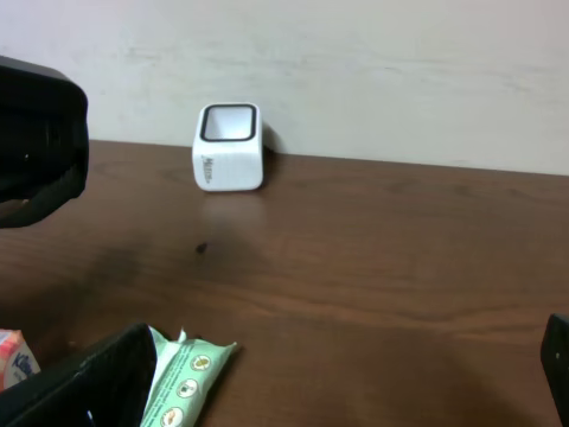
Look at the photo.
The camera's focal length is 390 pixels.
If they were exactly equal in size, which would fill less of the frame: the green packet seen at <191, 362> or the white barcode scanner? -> the white barcode scanner
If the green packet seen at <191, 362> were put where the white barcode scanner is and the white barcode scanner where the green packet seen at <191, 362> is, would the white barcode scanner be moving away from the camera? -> no
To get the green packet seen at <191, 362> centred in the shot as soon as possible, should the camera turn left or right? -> left
